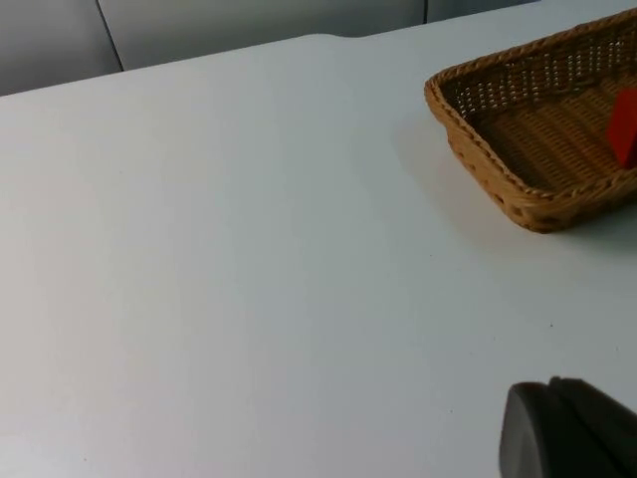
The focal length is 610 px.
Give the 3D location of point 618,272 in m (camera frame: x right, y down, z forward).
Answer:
(0.228, 0.017, 0.474)

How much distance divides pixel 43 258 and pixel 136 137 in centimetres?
17.1

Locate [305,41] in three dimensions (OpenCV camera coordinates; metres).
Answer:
(-0.021, -0.254, 0.746)

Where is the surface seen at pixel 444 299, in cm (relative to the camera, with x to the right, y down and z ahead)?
(9.4, 3.8, 47.3)

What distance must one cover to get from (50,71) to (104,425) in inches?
20.37

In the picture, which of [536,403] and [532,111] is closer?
[536,403]

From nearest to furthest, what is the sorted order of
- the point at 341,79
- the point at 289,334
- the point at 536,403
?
the point at 536,403 → the point at 289,334 → the point at 341,79

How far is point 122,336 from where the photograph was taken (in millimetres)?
479

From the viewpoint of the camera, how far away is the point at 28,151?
649 millimetres

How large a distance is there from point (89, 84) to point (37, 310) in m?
0.332

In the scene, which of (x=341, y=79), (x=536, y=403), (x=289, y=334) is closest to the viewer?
(x=536, y=403)

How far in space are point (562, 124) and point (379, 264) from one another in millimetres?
243

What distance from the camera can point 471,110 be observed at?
23.65 inches

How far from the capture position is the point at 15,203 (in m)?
0.596

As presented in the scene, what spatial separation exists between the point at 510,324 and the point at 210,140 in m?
0.353

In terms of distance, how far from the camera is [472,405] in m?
0.413

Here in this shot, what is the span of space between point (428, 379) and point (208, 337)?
6.66 inches

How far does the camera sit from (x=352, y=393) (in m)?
0.428

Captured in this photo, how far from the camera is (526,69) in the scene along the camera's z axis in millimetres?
602

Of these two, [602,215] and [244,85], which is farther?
[244,85]

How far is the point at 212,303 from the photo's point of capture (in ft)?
1.616

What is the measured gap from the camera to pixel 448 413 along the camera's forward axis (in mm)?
411

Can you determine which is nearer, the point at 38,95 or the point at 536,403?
the point at 536,403
